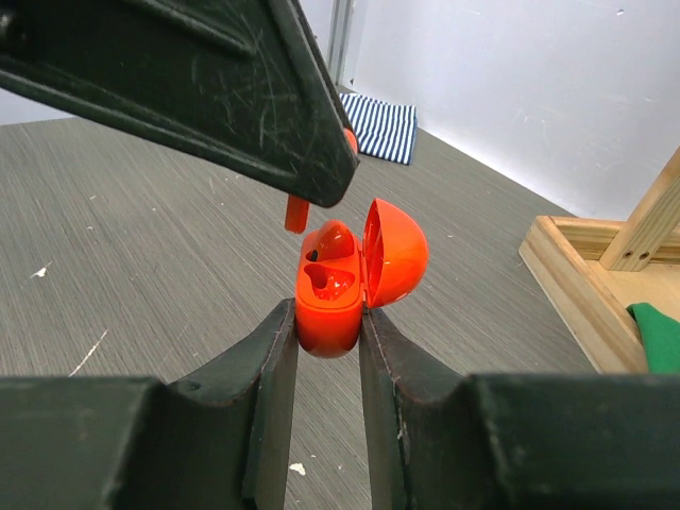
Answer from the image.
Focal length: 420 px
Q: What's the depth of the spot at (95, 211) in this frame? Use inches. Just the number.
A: 17.1
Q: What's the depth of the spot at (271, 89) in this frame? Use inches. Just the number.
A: 3.4
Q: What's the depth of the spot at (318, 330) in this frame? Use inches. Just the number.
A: 4.7
